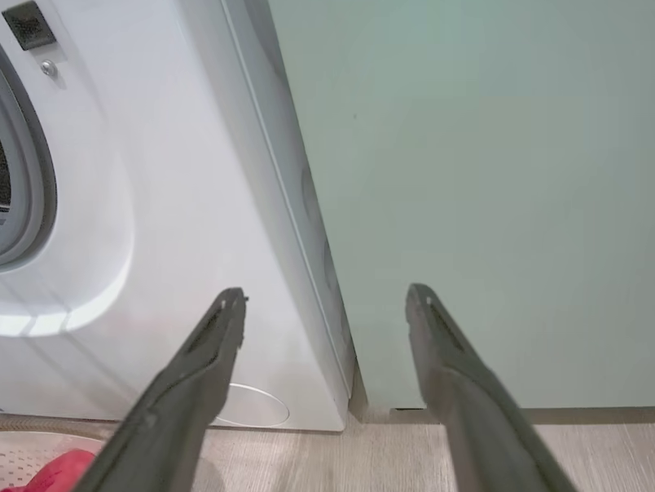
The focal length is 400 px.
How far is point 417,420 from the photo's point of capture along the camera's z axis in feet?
1.645

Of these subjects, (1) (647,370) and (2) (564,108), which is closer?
(2) (564,108)

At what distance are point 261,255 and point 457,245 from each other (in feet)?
0.443

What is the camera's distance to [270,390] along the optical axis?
16.74 inches

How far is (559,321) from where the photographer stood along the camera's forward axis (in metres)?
0.310

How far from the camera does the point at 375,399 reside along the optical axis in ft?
1.363

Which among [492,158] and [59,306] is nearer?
[492,158]

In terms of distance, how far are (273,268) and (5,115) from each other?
0.202m

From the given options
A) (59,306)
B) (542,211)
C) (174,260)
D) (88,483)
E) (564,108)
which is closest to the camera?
(88,483)

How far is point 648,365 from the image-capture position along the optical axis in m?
0.339

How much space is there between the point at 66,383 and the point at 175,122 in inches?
16.44

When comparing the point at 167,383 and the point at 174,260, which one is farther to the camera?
the point at 174,260

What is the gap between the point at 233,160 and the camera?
23.2 cm

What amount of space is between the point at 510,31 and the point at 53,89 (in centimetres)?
25.6

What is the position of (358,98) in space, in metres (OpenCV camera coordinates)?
(0.016, -0.077, 0.206)

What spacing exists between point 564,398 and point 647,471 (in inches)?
5.73

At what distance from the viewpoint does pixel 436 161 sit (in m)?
0.227

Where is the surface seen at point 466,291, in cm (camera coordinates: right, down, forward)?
(10.2, 3.4, 29.7)

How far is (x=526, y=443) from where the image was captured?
63mm

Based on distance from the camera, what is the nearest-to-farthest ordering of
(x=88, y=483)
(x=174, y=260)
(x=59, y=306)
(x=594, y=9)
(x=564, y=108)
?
(x=88, y=483), (x=594, y=9), (x=564, y=108), (x=174, y=260), (x=59, y=306)

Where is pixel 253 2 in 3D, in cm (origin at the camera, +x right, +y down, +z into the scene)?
(-3.7, -12.1, 19.2)

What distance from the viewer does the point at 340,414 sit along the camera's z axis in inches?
17.78

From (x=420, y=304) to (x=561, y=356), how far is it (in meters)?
0.312
